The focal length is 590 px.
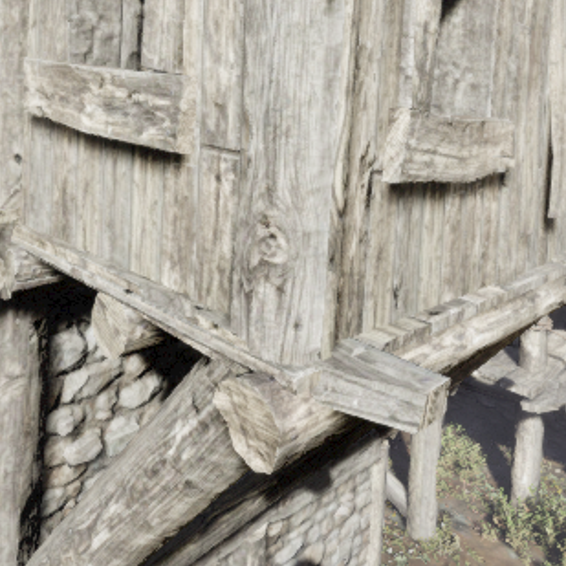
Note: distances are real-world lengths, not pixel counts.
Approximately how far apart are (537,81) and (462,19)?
82cm

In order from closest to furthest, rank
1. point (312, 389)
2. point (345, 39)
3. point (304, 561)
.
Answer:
point (345, 39) → point (312, 389) → point (304, 561)

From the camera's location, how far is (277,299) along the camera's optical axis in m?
2.17

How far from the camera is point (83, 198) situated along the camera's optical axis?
2994 mm

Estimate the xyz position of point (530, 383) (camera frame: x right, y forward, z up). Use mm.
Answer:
(3808, 10429, -1442)

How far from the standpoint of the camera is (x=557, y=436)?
13116 mm

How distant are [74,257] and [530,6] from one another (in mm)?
3037

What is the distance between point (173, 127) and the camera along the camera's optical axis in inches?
92.7

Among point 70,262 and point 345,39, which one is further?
point 70,262

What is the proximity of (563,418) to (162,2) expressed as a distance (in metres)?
12.6

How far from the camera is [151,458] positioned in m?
2.75

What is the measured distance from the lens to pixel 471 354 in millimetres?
3355

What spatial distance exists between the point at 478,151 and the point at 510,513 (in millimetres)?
9033

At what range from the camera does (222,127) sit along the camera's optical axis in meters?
2.31

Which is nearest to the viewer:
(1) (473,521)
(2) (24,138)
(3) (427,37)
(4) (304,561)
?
(3) (427,37)

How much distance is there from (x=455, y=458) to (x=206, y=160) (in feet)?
37.0

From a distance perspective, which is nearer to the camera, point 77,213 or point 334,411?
point 334,411

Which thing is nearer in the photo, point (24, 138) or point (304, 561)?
point (24, 138)

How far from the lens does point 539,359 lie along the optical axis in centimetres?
1083

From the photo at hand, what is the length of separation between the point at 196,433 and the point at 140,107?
1398mm

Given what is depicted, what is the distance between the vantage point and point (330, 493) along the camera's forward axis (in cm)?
727

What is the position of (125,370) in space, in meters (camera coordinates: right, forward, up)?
(-1.20, 4.52, -0.64)

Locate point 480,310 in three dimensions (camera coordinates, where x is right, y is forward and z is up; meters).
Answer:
(1.00, 3.31, -0.11)
